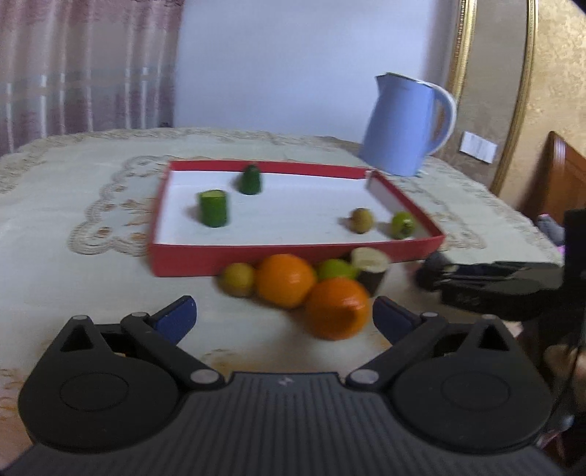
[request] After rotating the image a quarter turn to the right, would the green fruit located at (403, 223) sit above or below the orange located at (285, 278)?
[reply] below
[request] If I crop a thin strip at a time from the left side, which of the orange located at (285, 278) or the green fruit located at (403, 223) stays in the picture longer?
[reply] the green fruit
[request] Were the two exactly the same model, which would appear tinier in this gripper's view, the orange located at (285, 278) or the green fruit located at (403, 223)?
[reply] the green fruit
